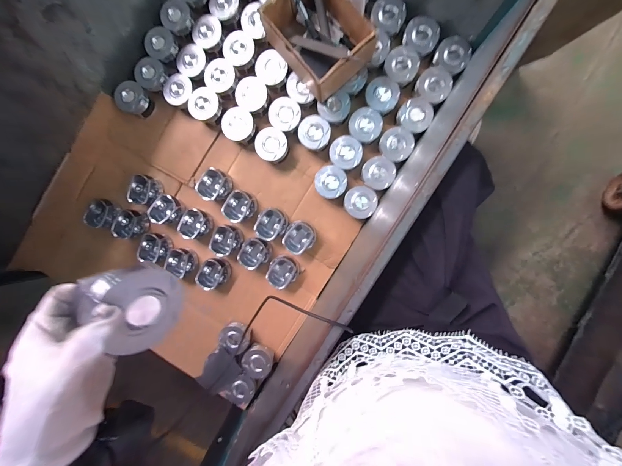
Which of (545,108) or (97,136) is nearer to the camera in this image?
(97,136)

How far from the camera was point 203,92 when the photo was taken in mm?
651

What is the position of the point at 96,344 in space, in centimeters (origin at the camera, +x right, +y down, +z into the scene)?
(-15.2, 8.0, 19.4)

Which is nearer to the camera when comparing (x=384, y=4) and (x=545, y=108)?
(x=384, y=4)

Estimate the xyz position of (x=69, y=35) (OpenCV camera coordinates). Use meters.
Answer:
(-0.486, -0.397, 0.550)

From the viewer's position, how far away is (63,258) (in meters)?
0.782

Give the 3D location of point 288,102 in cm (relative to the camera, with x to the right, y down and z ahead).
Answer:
(-5.2, -30.5, 63.6)

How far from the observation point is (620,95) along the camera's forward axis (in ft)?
3.453

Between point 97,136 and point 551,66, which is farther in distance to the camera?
point 551,66

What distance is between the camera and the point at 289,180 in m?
0.690

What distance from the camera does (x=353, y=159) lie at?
63.8cm

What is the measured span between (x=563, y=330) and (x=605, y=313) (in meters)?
0.260

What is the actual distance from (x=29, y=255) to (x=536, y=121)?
165.1 cm

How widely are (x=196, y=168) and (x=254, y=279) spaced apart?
326mm

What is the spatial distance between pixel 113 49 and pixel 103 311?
712mm

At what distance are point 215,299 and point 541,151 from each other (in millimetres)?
1198

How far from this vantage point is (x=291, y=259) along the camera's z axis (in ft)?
2.256

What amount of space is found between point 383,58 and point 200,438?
1.185m

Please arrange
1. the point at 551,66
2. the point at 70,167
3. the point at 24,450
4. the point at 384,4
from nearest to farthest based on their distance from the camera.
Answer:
the point at 24,450
the point at 384,4
the point at 70,167
the point at 551,66

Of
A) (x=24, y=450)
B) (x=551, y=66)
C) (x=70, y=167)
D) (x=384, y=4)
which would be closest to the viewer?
(x=24, y=450)

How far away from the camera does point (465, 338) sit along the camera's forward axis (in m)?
0.384

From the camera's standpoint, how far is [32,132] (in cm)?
60.4

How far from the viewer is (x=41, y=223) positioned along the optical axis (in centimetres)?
69.3
